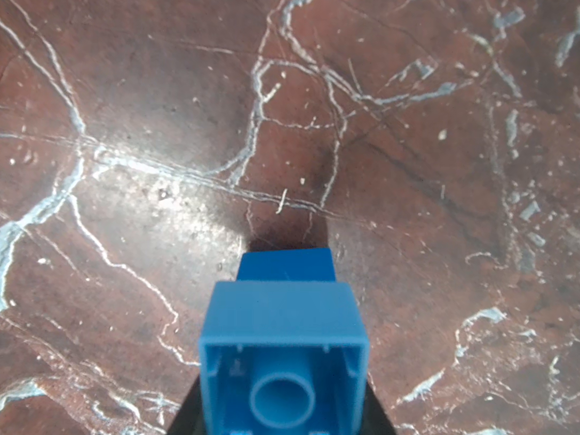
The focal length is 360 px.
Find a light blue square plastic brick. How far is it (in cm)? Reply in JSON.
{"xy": [285, 341], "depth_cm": 6.8}
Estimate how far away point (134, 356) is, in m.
0.149
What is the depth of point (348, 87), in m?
0.116
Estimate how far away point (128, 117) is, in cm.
11.9
